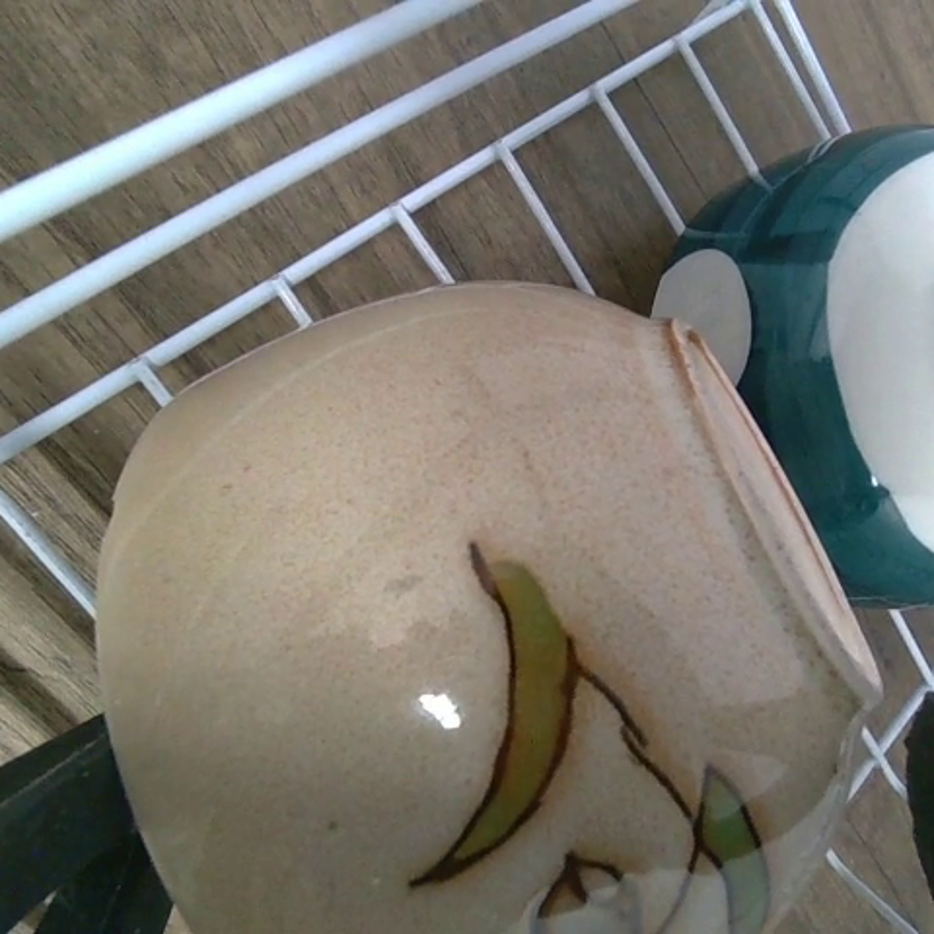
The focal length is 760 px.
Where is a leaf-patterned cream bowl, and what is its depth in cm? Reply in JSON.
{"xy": [372, 565], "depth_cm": 6.6}
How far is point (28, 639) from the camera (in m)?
0.135
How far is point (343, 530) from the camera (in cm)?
6.6
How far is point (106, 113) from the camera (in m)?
0.141
